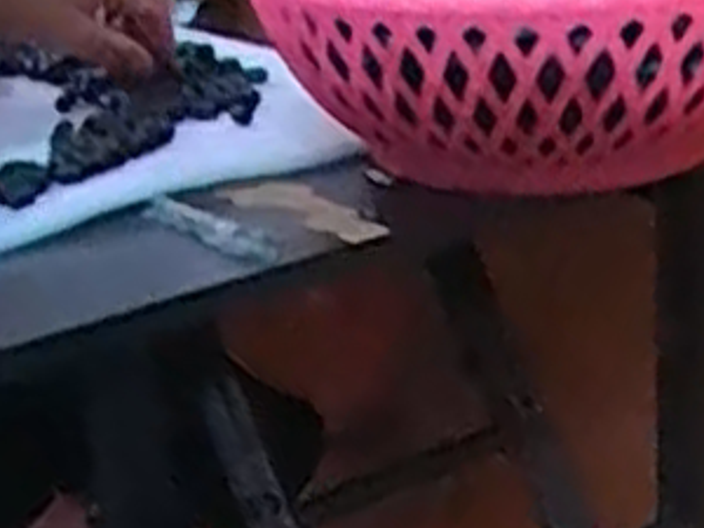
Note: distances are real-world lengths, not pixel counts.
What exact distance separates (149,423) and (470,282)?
0.22m

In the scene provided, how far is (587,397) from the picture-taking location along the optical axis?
2.916 ft

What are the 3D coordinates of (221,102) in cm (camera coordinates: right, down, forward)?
(-7.6, -9.4, 90.7)

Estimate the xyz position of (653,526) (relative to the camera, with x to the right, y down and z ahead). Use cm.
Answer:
(17.5, 15.2, 88.9)

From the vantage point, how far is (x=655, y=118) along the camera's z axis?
26.58 inches

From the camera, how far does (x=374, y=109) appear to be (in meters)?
0.71

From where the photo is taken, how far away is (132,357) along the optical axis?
2.216 feet

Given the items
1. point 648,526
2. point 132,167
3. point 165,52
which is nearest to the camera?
point 132,167

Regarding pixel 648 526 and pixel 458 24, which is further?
pixel 648 526

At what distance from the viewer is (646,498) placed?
89.1 centimetres

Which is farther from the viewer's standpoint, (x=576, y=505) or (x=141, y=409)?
(x=576, y=505)

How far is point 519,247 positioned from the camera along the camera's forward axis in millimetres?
864

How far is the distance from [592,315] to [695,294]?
0.06 m

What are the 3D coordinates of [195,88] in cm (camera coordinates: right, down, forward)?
(-9.2, -10.4, 92.3)

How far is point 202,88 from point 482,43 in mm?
312

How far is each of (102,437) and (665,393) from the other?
1.079ft

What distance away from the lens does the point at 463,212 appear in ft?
2.82

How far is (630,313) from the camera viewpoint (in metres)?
0.86

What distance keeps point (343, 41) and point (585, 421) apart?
12.33 inches

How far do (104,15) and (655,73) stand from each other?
1.366 feet

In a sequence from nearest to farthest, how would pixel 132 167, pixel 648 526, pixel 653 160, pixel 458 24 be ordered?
pixel 458 24, pixel 653 160, pixel 132 167, pixel 648 526

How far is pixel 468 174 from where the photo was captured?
72.2 cm

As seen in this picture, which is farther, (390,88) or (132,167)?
(132,167)
